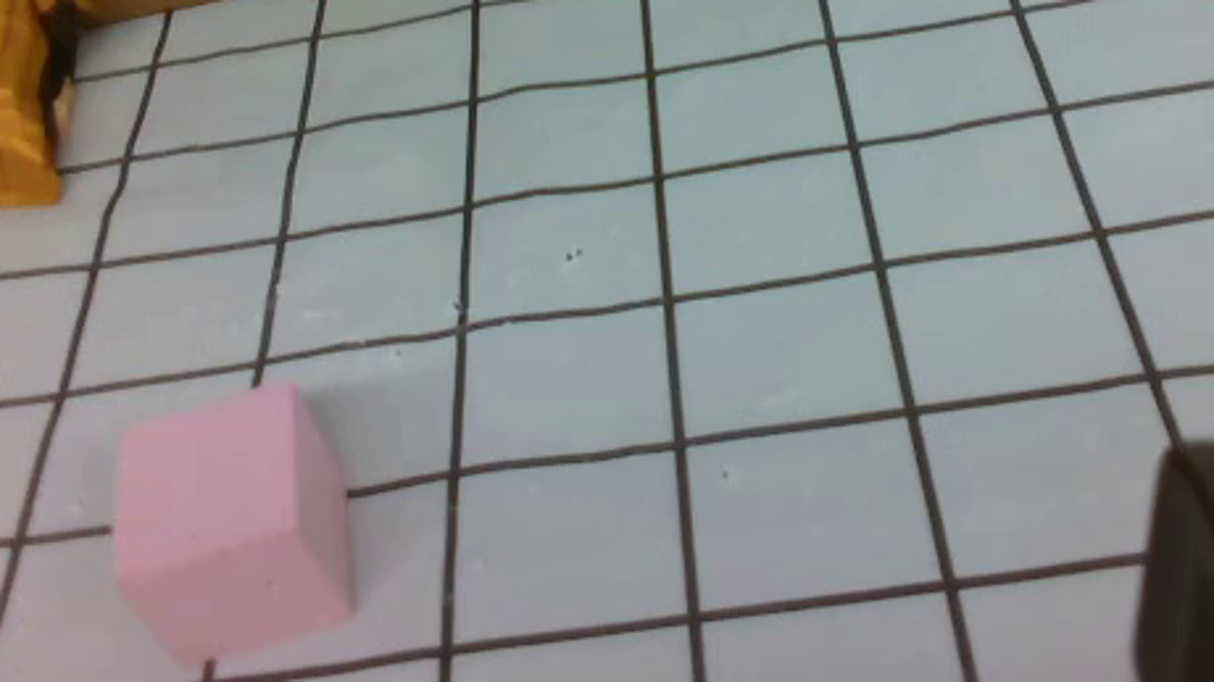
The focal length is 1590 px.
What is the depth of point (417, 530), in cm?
35.6
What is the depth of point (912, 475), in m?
0.349
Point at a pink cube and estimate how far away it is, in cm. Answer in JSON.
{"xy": [227, 496], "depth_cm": 32.4}
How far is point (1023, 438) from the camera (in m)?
0.352
